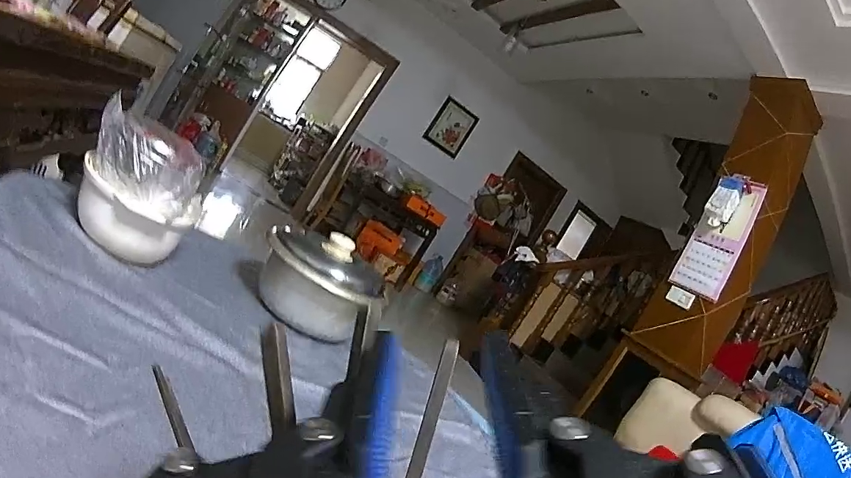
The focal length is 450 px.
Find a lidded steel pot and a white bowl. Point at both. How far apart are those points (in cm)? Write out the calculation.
Lidded steel pot: at (320, 283), depth: about 59.8 cm
White bowl: at (133, 217), depth: about 43.3 cm
Offset across the image: about 20.9 cm
Depth offset = 59.8 - 43.3 = 16.5 cm
Total distance = sqrt(offset across the image^2 + depth offset^2) = sqrt(20.9^2 + 16.5^2) = 26.6 cm
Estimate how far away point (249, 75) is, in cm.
426.2
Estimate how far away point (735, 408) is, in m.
1.404
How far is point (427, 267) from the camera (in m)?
5.251
